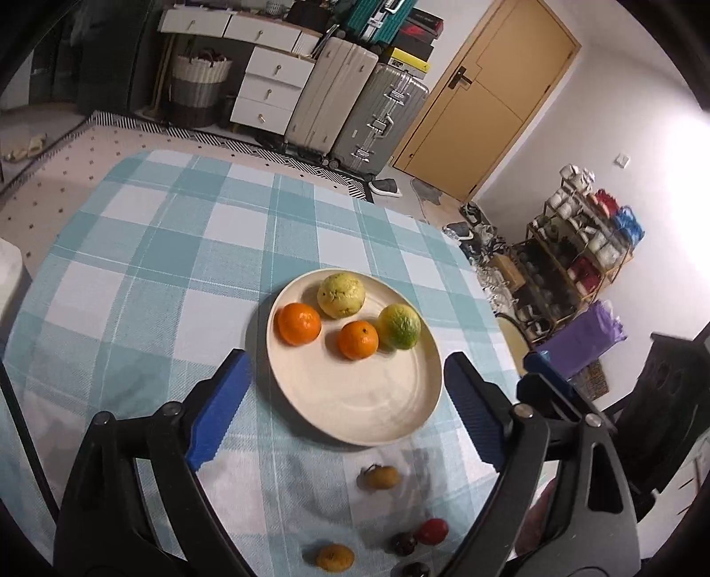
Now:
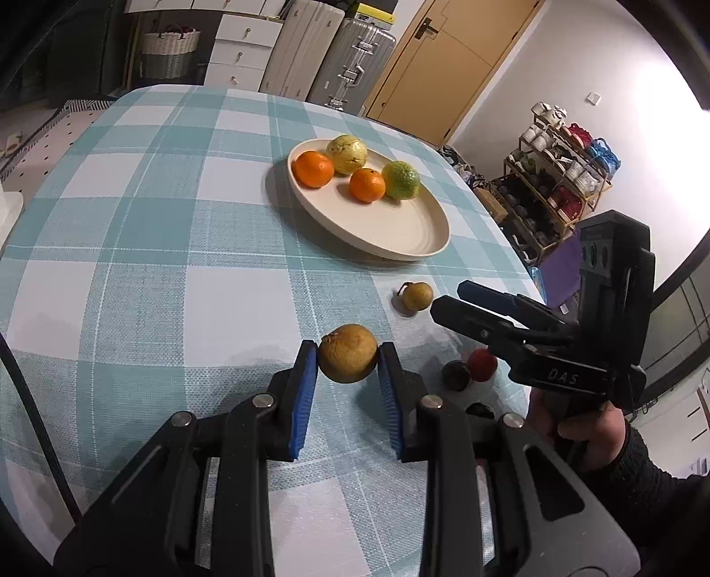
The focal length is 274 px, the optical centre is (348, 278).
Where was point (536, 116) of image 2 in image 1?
[563, 180]
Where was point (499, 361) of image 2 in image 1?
[460, 514]
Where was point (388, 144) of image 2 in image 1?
[400, 244]
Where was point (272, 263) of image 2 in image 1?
[243, 444]
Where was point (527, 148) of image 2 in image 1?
[552, 213]
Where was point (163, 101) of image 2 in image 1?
[156, 180]
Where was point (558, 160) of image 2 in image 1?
[582, 230]
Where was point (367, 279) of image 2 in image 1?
[336, 455]
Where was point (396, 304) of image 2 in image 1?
[361, 480]
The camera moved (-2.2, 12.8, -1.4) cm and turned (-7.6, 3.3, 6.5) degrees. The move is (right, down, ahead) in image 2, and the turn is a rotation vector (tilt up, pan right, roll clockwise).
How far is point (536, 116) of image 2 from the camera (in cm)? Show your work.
In image 1: (563, 180)
Lens distortion: too large to triangulate
Estimated depth ~ 126.6 cm
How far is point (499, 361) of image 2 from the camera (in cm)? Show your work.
In image 1: (460, 514)
Lens distortion: too large to triangulate
Estimated depth ~ 24.6 cm
